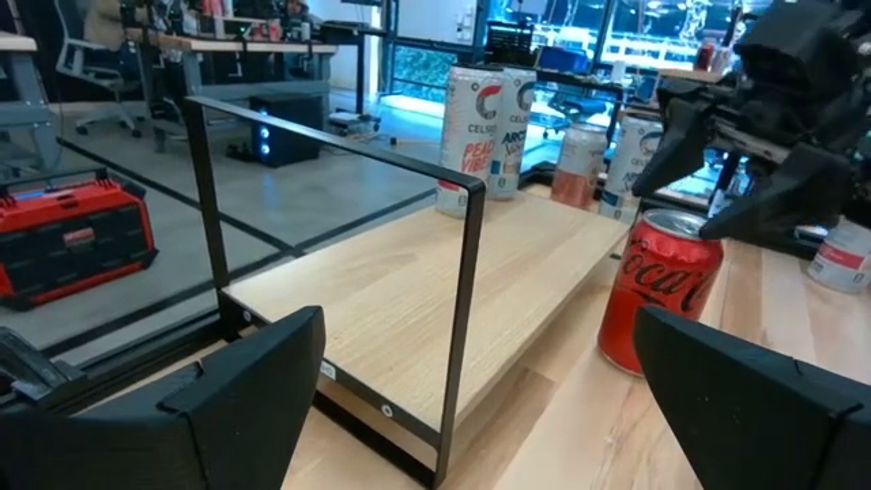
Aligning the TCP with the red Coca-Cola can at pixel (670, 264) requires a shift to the right.
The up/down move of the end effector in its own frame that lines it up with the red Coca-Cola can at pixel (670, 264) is 2.4 inches down.
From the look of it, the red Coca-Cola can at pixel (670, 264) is 12.3 inches from the camera.
